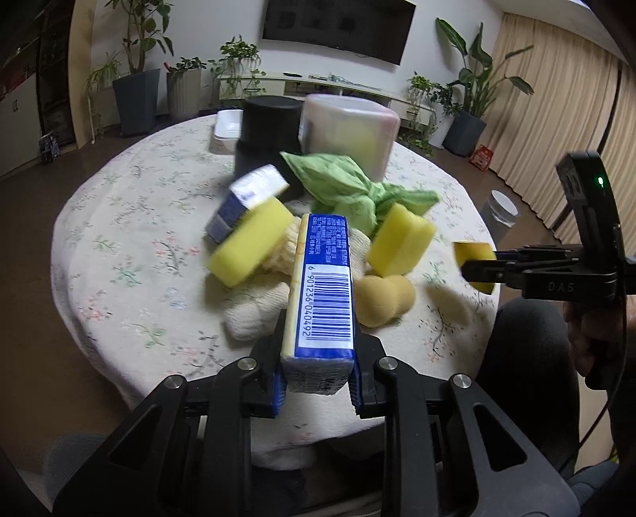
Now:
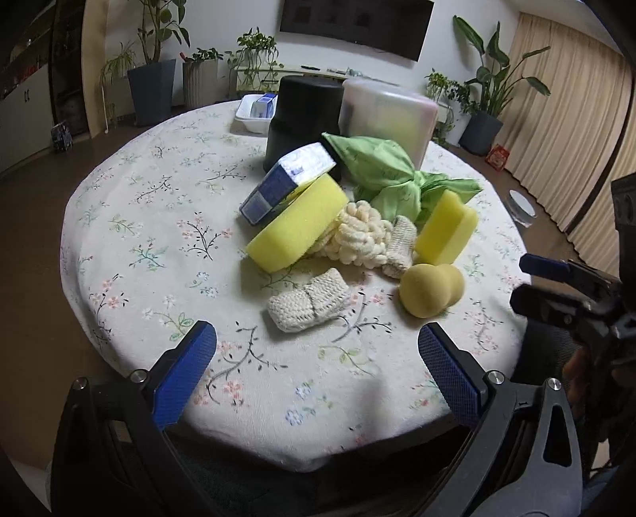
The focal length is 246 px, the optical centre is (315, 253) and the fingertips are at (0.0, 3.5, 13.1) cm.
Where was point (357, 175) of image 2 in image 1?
[312, 191]
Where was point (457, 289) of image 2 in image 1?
[406, 298]
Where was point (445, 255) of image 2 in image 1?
[396, 267]
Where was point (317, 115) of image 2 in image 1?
[276, 134]
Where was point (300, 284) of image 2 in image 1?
[255, 297]
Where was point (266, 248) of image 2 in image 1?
[219, 267]
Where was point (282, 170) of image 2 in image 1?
[233, 195]
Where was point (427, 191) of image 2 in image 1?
[383, 204]
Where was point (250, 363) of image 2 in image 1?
[211, 367]
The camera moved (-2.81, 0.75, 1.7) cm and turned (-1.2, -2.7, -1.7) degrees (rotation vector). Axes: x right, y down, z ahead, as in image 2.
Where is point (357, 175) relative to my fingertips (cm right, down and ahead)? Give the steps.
Match in image 1: (312, 191)
Lens distortion: too large to triangulate
Depth ~ 21.5 cm
Right of the camera ~ 3.8 cm
Down from the camera ~ -7.2 cm
Offset = (right, down, depth) - fingertips = (3.8, -7.2, 21.5) - (0.0, 3.5, 13.1) = (3.8, -10.7, 8.4) cm
Between the fingers? no
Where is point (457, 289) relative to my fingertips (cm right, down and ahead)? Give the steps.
Match in image 1: (406, 298)
Lens distortion: too large to triangulate
Depth ~ 15.8 cm
Right of the camera ~ 10.5 cm
Down from the camera ~ 2.6 cm
Offset = (right, down, depth) - fingertips = (10.5, 2.6, 15.8) - (0.0, 3.5, 13.1) = (10.5, -0.9, 2.7) cm
Between the fingers? no
